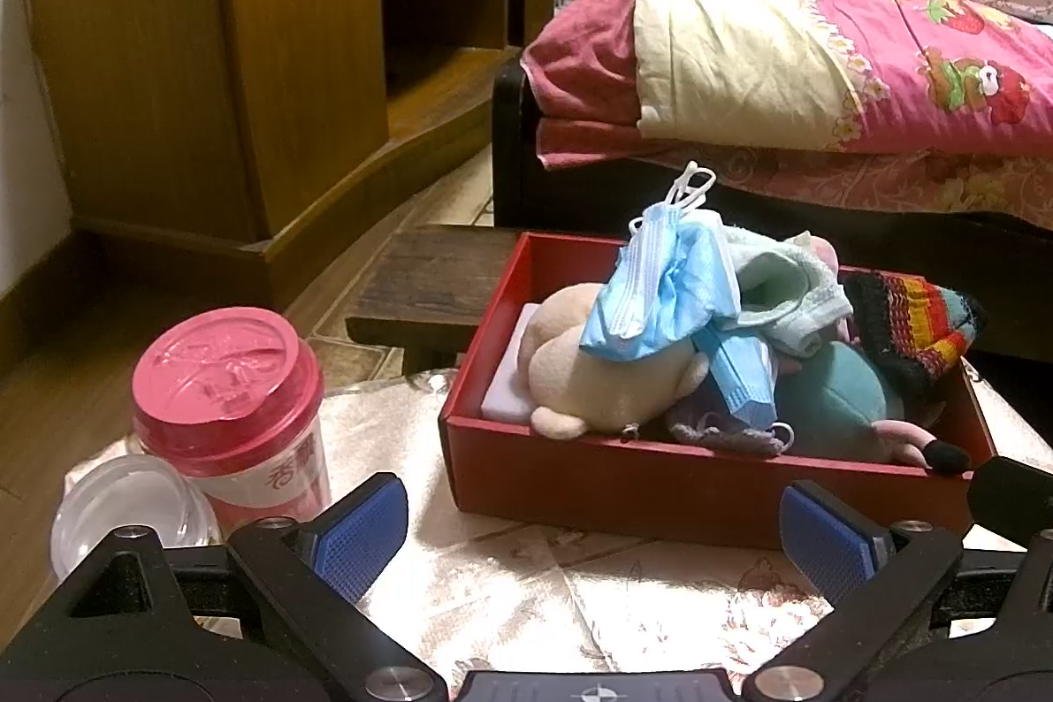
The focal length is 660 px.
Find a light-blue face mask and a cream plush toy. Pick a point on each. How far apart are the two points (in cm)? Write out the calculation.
Light-blue face mask: at (675, 279), depth ~ 31.1 cm
Cream plush toy: at (582, 392), depth ~ 29.7 cm
Difference in the image plane ~ 6.8 cm
Depth difference = 31.1 - 29.7 = 1.4 cm
Total distance = sqrt(difference in the image plane**2 + depth difference**2) = sqrt(6.8**2 + 1.4**2) = 6.9 cm
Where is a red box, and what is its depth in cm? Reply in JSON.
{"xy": [670, 491], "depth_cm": 31.0}
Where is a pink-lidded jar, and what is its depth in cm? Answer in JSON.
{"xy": [228, 392], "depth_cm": 21.2}
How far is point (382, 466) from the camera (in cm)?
36.2
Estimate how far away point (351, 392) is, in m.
0.41
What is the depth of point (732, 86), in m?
0.50
